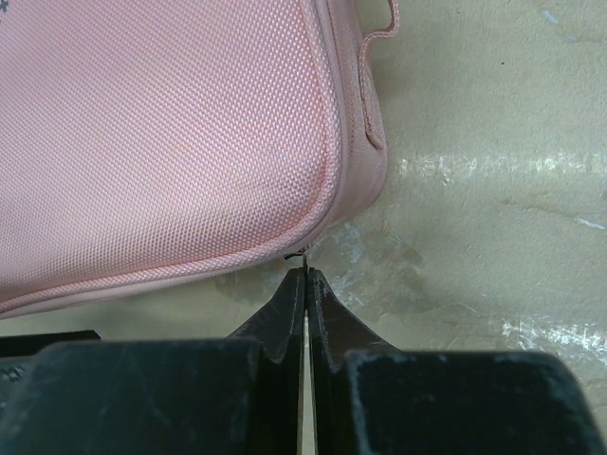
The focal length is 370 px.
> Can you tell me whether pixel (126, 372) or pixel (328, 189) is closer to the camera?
pixel (126, 372)
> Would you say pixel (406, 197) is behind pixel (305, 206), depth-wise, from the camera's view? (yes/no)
yes
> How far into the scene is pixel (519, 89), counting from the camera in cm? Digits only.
17.9
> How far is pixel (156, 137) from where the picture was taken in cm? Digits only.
12.5
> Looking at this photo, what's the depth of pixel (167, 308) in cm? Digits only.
24.8
